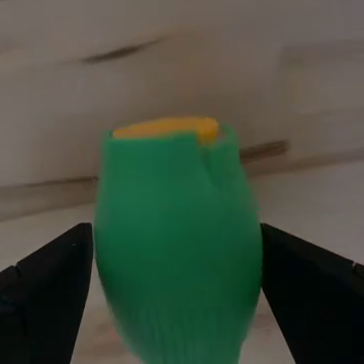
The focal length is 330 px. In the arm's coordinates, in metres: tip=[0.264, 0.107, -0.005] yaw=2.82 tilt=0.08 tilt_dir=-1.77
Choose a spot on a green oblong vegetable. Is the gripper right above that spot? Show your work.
Green oblong vegetable: at (177, 242)
Going straight down, the gripper lands at: (174, 242)
Error right in the picture ≈ -0.002 m
Error up in the picture ≈ 0.011 m
Picture right, in the arm's axes = (cos(yaw), sin(yaw)) = (cos(2.82), sin(2.82)) = (-0.949, 0.316)
Picture up, in the arm's axes = (-sin(yaw), cos(yaw)) = (-0.316, -0.949)
Move = error right × picture right + error up × picture up = -0.002 × (-0.949, 0.316) + 0.011 × (-0.316, -0.949) = (-0.002, -0.011) m
New position = tip + move = (0.264, 0.107) + (-0.002, -0.011) = (0.262, 0.096) m
Distance to move = √((-0.002)² + (-0.011)²) = 0.011 m
Lined up (within 0.02 m)? 0.011 < 0.02, so yes
